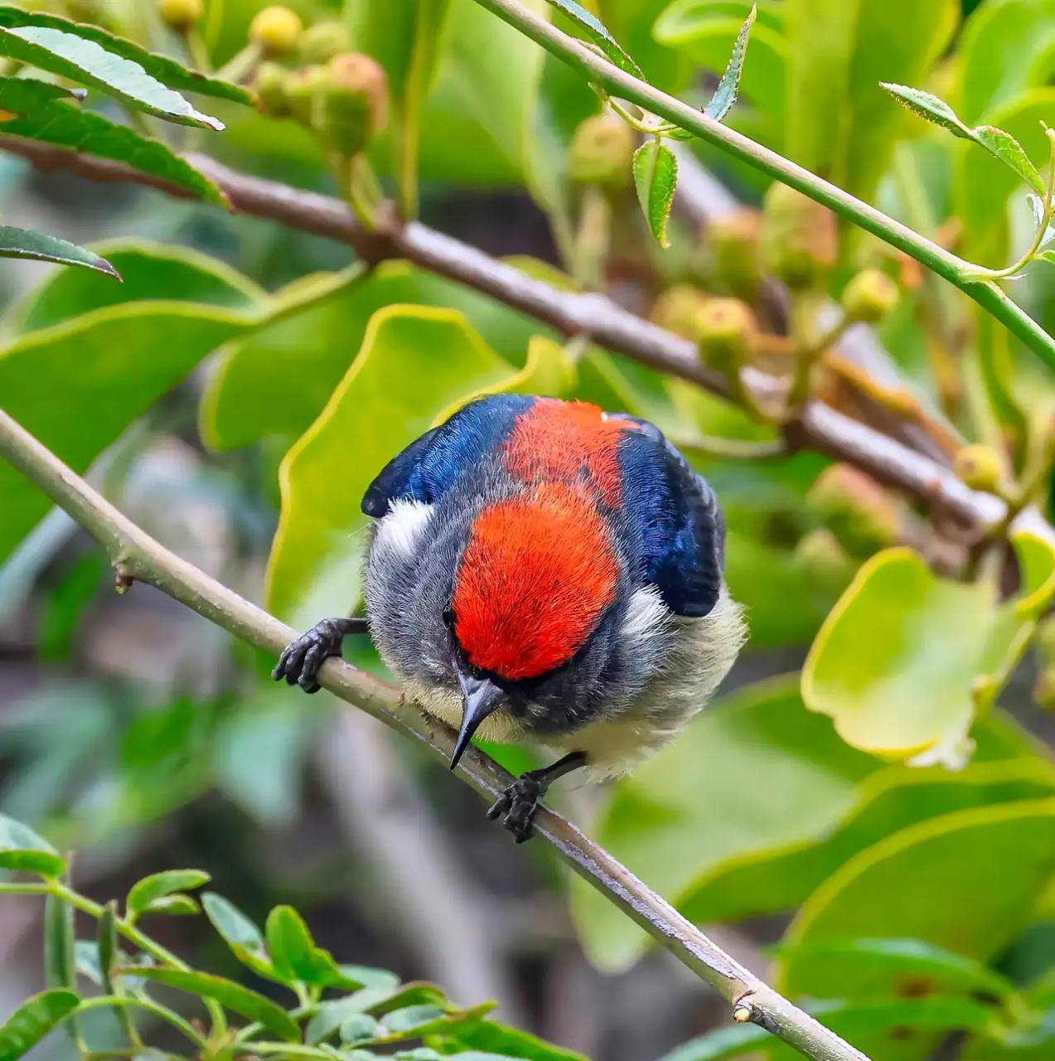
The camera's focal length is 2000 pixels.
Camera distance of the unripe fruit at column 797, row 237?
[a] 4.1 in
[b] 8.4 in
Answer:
b
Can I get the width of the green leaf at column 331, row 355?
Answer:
0.9 in.
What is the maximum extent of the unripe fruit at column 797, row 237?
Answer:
0.5 in.
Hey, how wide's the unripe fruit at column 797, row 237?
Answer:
0.3 in.
